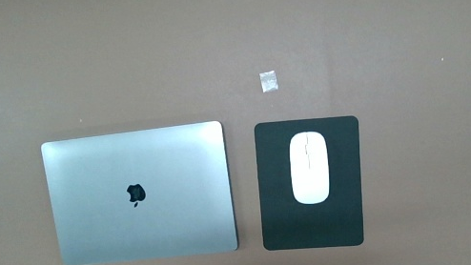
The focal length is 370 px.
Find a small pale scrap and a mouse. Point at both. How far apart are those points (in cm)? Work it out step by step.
Small pale scrap: at (269, 78), depth ≈ 57.5 cm
Mouse: at (309, 160), depth ≈ 58.5 cm
Offset across the image ≈ 14.2 cm
Depth offset = 58.5 - 57.5 = 1.0 cm
Distance = √(offset across the image² + depth offset²) = √(14.2² + 1.0²) = 14.2 cm
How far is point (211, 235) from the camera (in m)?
0.603
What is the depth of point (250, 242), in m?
0.610
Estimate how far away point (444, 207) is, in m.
0.583
